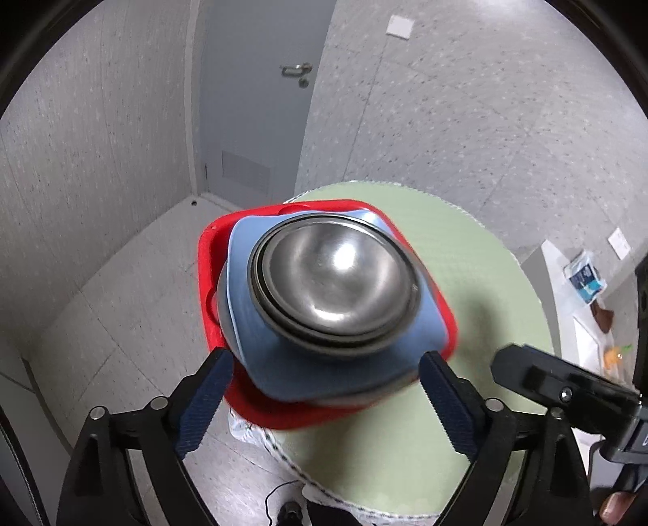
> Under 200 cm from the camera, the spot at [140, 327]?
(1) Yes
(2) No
(1)
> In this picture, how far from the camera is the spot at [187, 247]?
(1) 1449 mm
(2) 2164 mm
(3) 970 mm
(1)
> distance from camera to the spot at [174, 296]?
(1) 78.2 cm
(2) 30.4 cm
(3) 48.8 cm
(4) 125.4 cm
(4)
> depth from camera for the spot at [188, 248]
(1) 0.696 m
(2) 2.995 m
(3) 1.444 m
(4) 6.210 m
(3)
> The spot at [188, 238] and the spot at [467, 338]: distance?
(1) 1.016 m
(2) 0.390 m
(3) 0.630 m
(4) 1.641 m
(4)
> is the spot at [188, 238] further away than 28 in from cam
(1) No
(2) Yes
(2)
